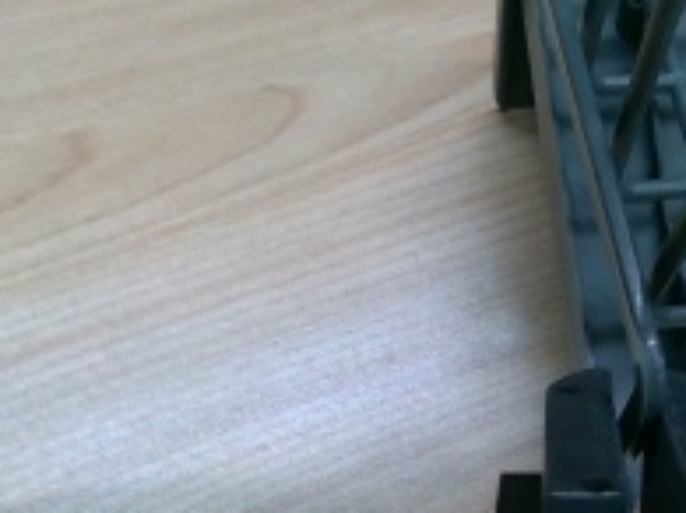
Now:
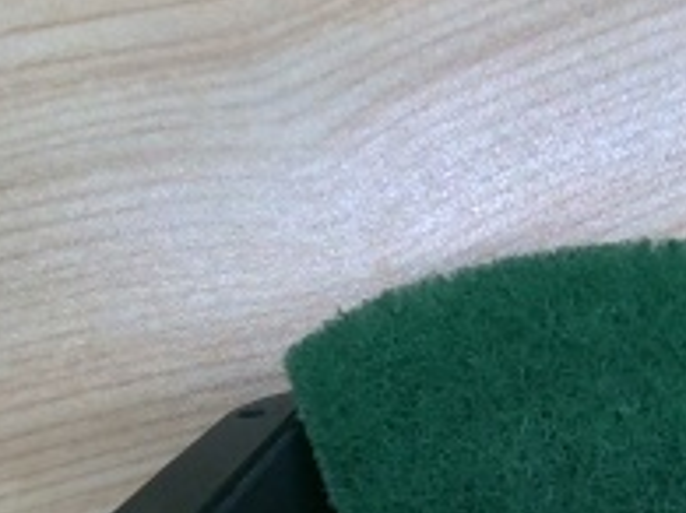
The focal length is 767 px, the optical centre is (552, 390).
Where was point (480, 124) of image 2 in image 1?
[8, 412]
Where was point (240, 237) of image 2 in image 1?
out of view
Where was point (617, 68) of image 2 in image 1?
[131, 363]
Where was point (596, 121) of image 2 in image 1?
[109, 405]
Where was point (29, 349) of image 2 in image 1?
out of view
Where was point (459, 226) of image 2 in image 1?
out of view
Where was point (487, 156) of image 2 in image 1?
[11, 437]
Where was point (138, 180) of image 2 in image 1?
out of view
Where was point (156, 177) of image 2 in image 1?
out of view
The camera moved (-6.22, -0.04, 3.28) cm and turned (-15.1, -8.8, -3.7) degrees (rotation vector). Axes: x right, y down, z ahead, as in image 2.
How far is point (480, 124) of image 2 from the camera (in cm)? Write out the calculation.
In image 1: (8, 412)
Lens distortion: small
With the camera's turn undone = (8, 412) rotated by (15.1, 8.8, 3.7) degrees = (161, 184)
Parallax in x = 161 - 480 = -319 px
Pixels from centre = 161 - 552 = -391 px
Depth = (focal length · move right - pixels from centre · move ahead) / parallax = (767 · (-6.22) - (-391) · 3.28) / (-319) = (-4770.74 - (-1282.48)) / (-319) = -3488.26 / (-319) = 10.9 cm
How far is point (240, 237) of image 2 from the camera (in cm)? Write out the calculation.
In image 1: out of view, so can't triangulate
Depth by eye ≈ 10.6 cm
